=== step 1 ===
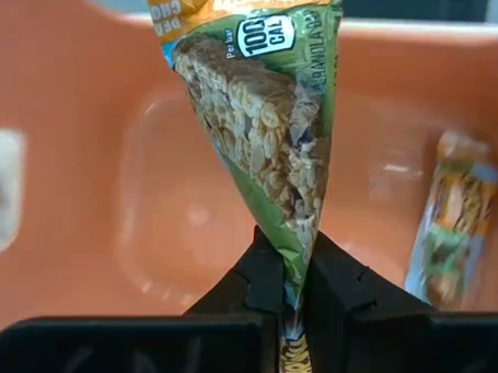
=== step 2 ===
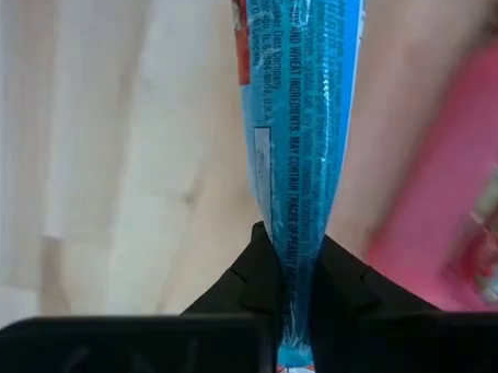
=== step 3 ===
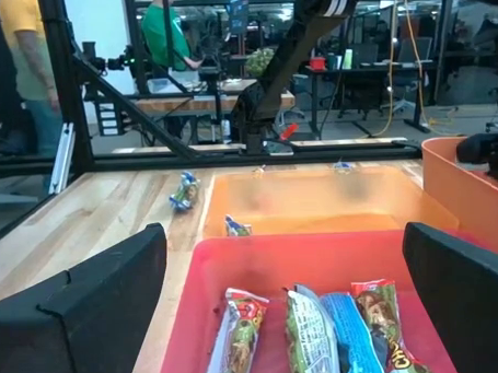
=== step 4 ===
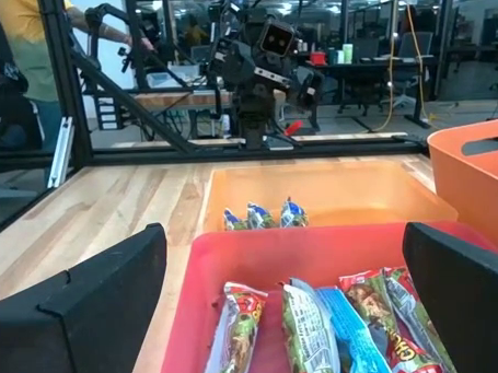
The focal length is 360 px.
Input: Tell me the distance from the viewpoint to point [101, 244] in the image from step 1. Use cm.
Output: Looks like 24.8 centimeters.
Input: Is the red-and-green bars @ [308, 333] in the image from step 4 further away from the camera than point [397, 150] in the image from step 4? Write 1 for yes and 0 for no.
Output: 0
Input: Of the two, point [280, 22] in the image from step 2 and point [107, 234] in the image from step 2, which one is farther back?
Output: Looks like point [107, 234] in the image from step 2.
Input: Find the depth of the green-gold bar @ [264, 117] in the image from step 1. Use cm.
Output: The camera is 7.6 centimeters from the green-gold bar @ [264, 117] in the image from step 1.
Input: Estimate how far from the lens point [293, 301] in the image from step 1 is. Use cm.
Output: Roughly 8.4 centimeters.
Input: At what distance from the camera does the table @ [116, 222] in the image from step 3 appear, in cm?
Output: It's about 53.1 centimeters away.
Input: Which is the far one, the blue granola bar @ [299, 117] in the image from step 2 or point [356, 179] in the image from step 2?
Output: I'd go with point [356, 179] in the image from step 2.
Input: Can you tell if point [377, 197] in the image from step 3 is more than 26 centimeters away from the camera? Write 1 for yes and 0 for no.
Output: 1
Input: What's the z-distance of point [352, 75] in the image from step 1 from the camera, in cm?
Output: I'd estimate 19.0 centimeters.
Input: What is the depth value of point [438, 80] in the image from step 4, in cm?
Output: Estimated at 388.6 centimeters.
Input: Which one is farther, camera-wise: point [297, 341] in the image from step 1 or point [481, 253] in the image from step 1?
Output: It would be point [481, 253] in the image from step 1.
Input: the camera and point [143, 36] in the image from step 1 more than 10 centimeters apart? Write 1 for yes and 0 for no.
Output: 1
